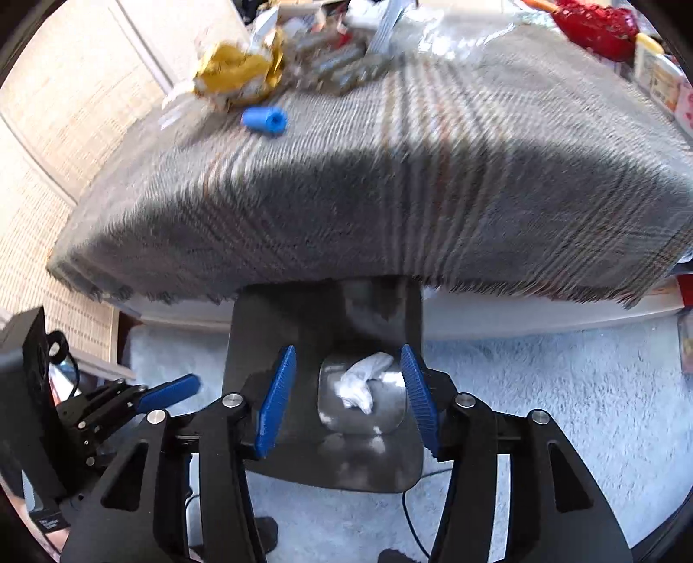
- the yellow wrapper near x=236, y=74 camera depth: 11.9 cm
- Distance (the blue tube near x=265, y=121, the yellow wrapper near x=236, y=74): 6.0 cm
- which farther the spot at x=533, y=163 vs the blue tube near x=265, y=121: the blue tube near x=265, y=121
- depth at the spot at x=393, y=132: 9.7 cm
- depth to the spot at x=399, y=461: 17.3 cm
- more distant of the spot at x=197, y=348 / the spot at x=389, y=237: the spot at x=197, y=348
